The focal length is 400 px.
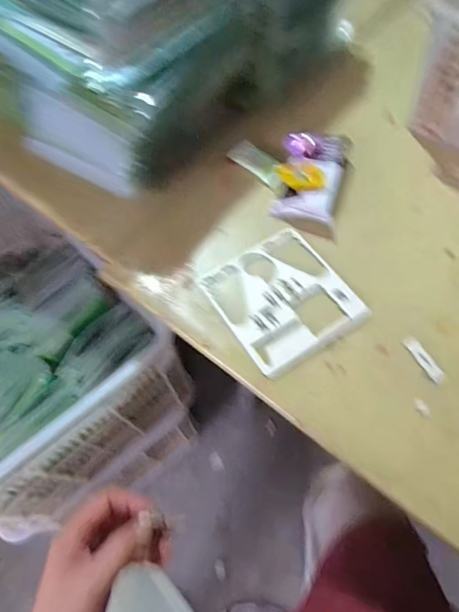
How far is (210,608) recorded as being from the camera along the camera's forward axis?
3.021 ft

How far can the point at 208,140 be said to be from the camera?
592 mm

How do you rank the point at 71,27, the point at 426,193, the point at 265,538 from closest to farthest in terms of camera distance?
1. the point at 71,27
2. the point at 426,193
3. the point at 265,538

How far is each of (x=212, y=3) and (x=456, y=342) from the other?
0.468m

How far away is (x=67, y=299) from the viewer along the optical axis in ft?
2.372

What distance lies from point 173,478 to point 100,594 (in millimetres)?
812

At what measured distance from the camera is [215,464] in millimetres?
1085

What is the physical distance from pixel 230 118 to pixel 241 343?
36.4 centimetres

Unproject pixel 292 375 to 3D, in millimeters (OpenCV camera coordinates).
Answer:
(65, 72, 411)

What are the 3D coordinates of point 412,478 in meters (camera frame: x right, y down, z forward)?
(0.170, 0.161, 0.369)

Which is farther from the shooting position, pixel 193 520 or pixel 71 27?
pixel 193 520

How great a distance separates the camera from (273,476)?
3.379 ft

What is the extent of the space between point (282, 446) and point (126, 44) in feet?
3.098

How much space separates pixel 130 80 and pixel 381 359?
0.389 m

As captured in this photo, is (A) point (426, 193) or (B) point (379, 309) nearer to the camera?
(B) point (379, 309)

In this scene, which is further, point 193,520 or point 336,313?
point 193,520

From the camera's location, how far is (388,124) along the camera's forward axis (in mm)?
621

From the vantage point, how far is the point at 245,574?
0.947m

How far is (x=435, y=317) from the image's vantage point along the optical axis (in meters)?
0.445

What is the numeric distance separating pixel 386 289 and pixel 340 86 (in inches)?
14.93

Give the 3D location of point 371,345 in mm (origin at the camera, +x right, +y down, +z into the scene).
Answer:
(154, 43, 429)

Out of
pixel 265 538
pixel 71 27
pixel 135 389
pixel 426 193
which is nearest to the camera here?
pixel 71 27

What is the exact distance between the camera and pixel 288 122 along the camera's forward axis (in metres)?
0.640
